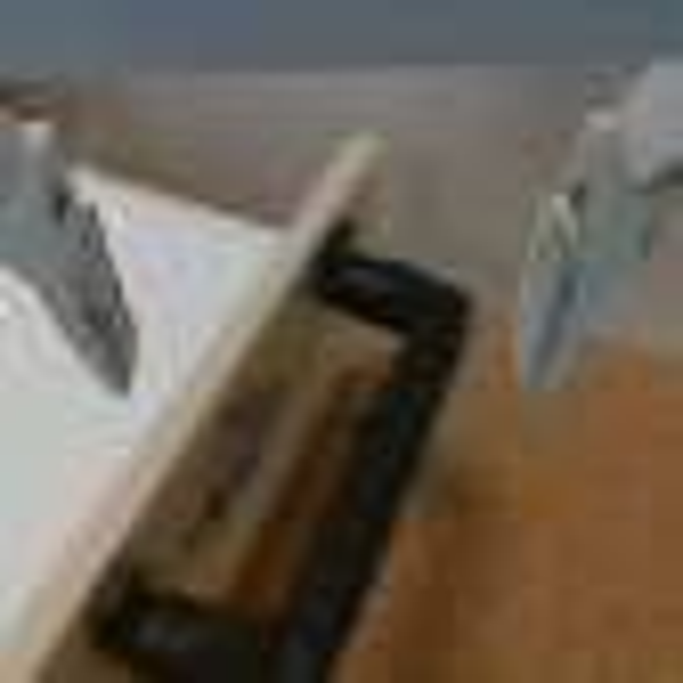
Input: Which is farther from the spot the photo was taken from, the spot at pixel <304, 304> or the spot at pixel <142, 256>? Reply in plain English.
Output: The spot at pixel <142, 256> is further.
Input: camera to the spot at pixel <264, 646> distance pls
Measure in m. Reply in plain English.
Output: I'd estimate 0.284 m.
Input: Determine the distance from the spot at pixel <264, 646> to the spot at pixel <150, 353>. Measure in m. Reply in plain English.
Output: Close to 0.190 m.
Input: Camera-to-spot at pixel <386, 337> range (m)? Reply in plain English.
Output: 0.588 m, roughly.
